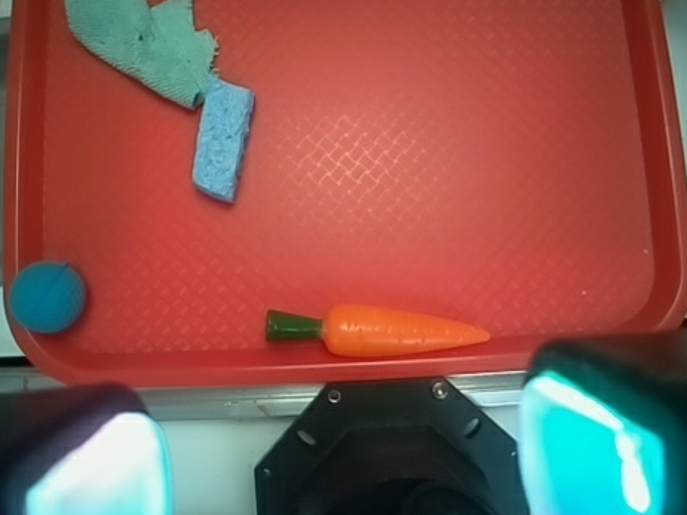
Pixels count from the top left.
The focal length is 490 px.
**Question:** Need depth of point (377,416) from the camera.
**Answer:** About 0.268 m.

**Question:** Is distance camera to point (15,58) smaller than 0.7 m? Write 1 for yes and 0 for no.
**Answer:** 1

